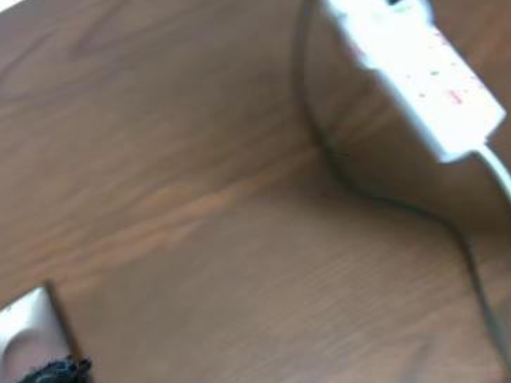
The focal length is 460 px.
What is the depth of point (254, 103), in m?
0.443
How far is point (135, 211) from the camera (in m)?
0.424
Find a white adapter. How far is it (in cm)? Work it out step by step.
Position in the image: (399, 47)
Edges: (382, 81), (444, 37)
Apparent size = √((444 − 382)² + (81 − 37)²) = 76 px
Physical size ≈ 6.9 cm
Depth = focal length × physical size / apparent size = 460 × 6.9 / 76 = 41.8 cm
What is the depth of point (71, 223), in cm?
42.9
